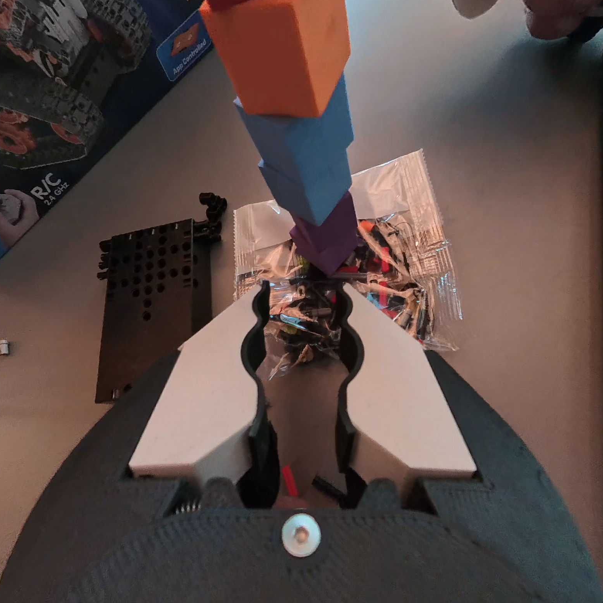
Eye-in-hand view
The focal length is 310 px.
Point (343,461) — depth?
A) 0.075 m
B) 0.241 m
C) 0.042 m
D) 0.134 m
A
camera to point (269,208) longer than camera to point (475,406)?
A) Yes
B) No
A
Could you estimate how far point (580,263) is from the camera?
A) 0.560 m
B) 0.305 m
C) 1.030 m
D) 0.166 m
D
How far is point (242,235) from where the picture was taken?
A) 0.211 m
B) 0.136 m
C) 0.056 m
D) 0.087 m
A
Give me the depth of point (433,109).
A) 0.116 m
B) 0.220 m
B
